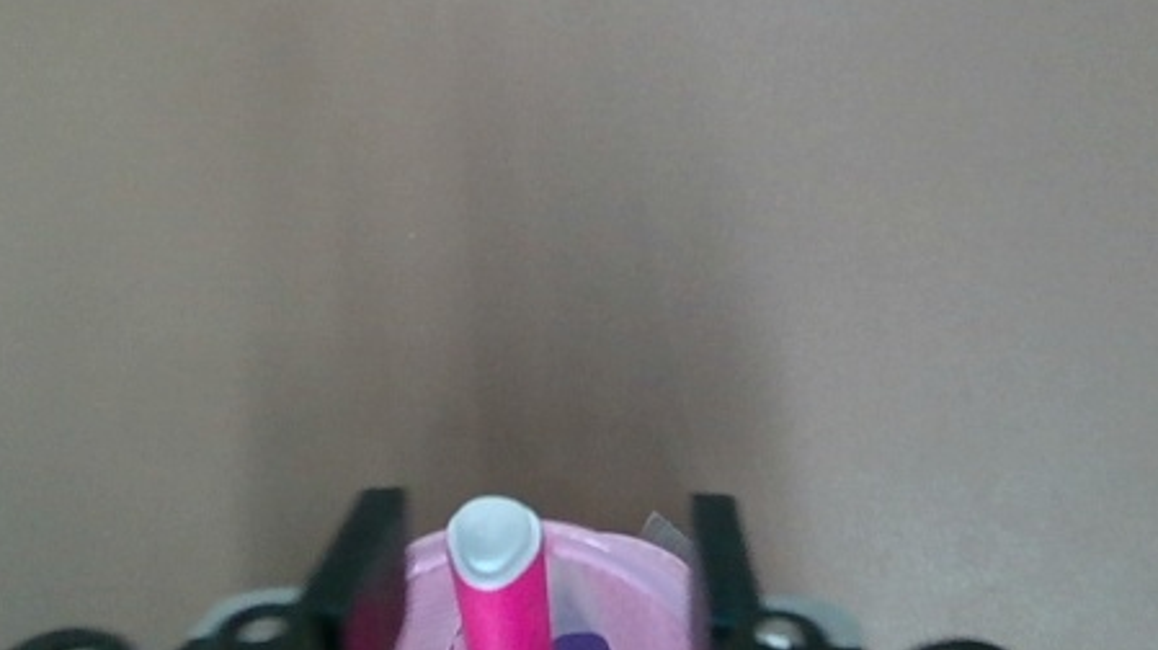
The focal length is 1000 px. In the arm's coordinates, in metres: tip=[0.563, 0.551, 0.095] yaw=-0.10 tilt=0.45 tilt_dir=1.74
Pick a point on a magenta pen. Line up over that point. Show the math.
Magenta pen: pixel (493, 535)
Going straight down, the gripper lands at: (554, 547)
Gap right in the image ≈ -0.009 m
Gap up in the image ≈ 0.002 m
Image right, in the arm's axes = (cos(yaw), sin(yaw)) = (cos(-0.10), sin(-0.10)) = (0.995, -0.100)
Image up, in the arm's axes = (-sin(yaw), cos(yaw)) = (0.100, 0.995)
Move = gap right · image right + gap up · image up = -0.009 · (0.995, -0.100) + 0.002 · (0.100, 0.995) = (-0.009, 0.003) m
Goal = tip + move = (0.563, 0.551) + (-0.009, 0.003) = (0.554, 0.554) m
Length of the move = √((-0.009)² + 0.003²) = 0.009 m
Lined up to begin with (within 0.02 m)? 0.009 < 0.02, so yes
